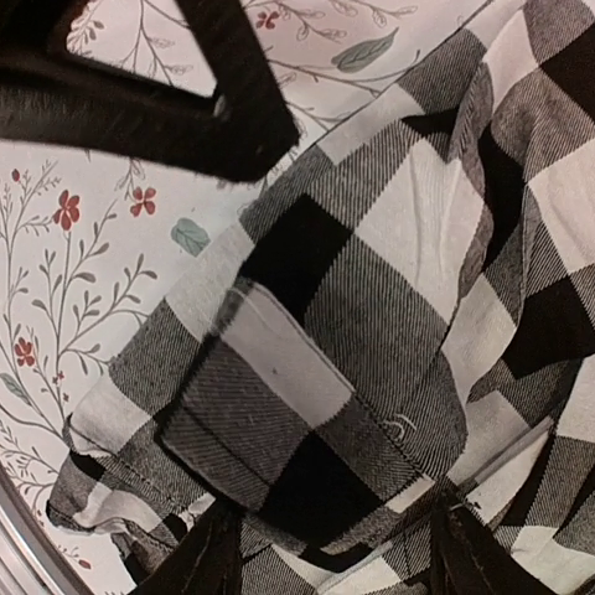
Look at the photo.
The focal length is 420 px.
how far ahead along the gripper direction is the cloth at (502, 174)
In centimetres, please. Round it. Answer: around 8 cm
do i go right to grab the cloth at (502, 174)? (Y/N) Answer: Y
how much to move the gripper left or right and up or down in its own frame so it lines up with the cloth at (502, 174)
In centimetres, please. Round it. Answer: right: 6 cm, up: 7 cm
